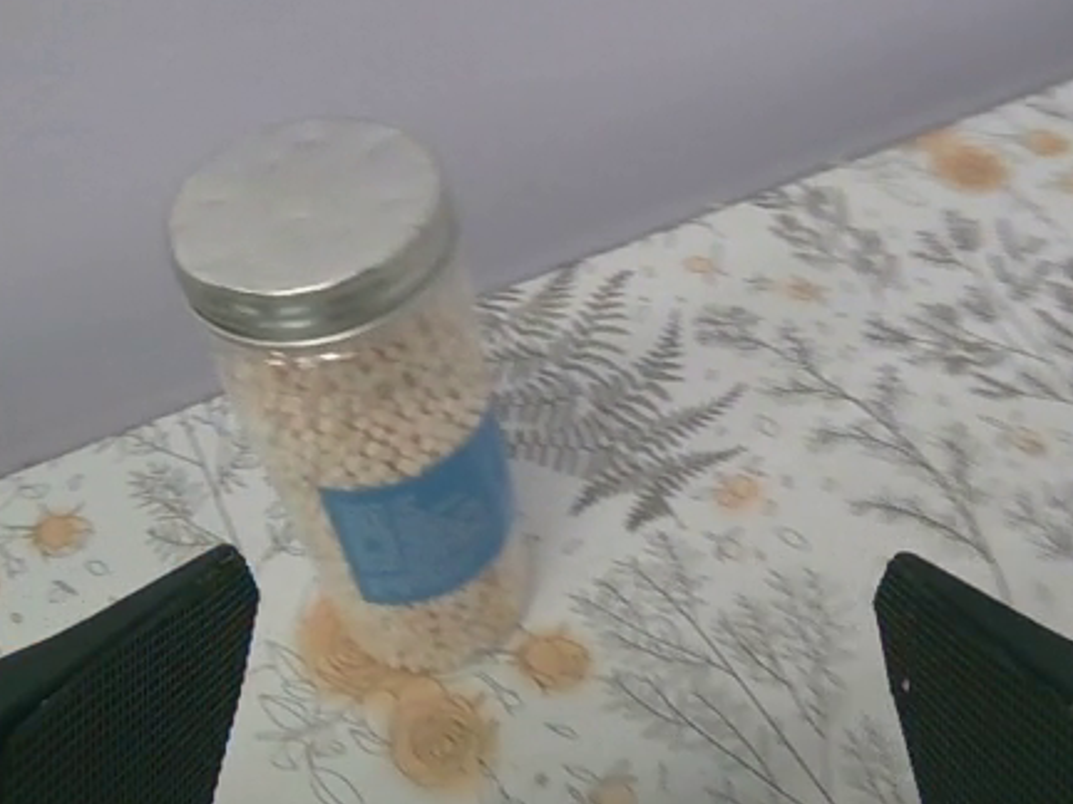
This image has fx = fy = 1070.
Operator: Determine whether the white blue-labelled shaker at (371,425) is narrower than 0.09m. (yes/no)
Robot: yes
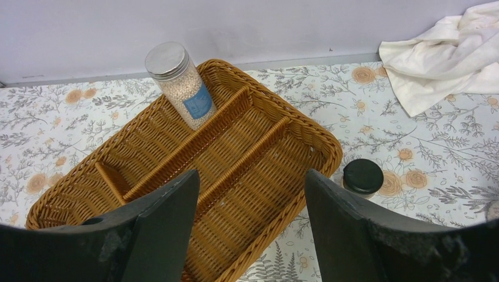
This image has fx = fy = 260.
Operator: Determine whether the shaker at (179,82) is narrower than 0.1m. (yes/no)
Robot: yes
